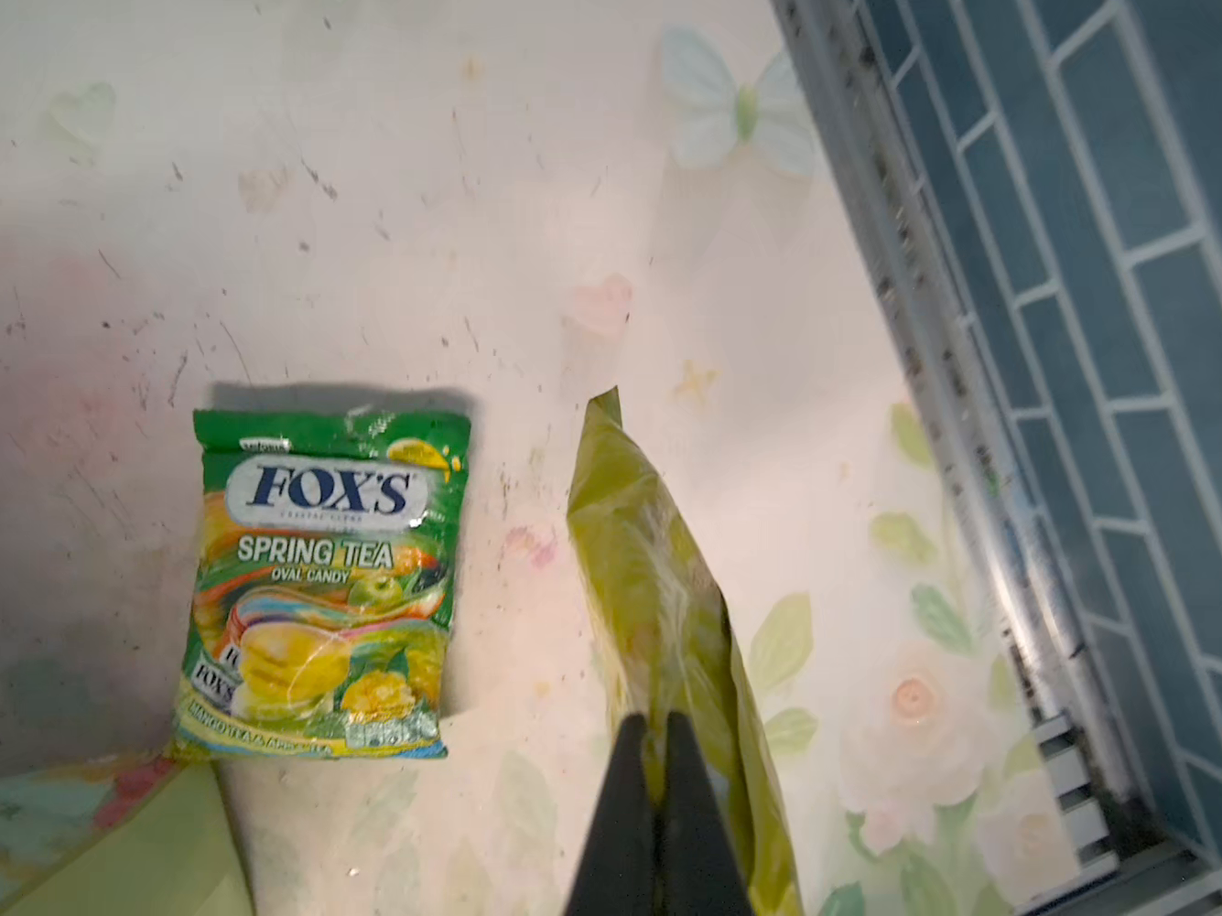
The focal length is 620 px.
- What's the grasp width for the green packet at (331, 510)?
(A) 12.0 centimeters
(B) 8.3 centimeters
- (A) 12.0 centimeters
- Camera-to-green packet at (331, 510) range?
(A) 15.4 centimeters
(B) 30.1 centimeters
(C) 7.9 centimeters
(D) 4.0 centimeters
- (B) 30.1 centimeters
